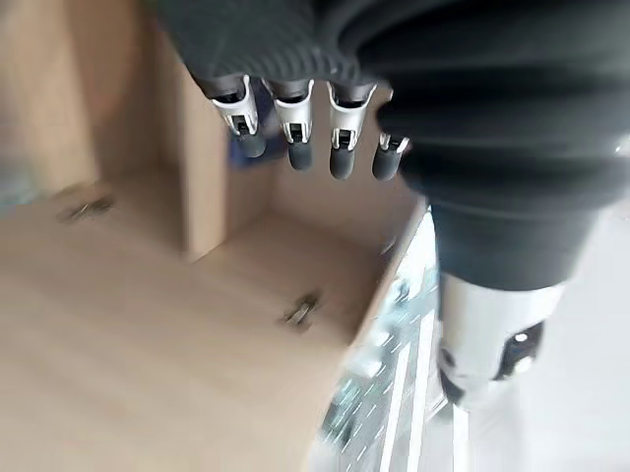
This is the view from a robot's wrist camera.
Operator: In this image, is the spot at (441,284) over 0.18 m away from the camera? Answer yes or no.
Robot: no
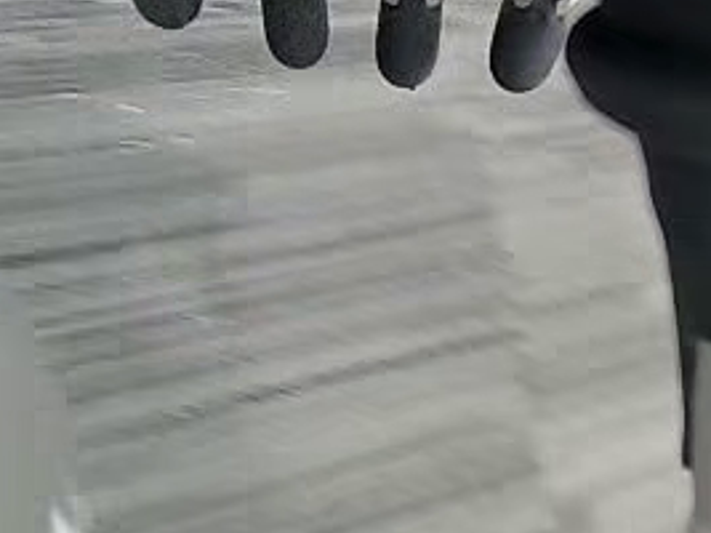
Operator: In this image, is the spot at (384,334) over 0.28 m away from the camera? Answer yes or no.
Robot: yes
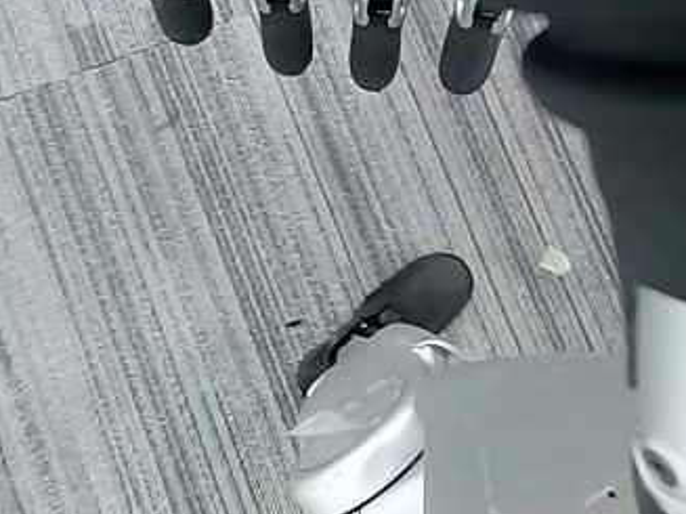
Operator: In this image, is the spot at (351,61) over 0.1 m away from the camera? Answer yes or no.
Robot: yes
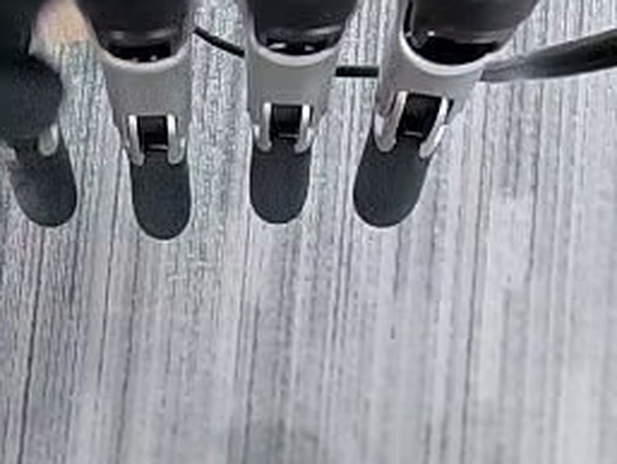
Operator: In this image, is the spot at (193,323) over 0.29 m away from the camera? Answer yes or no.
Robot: yes
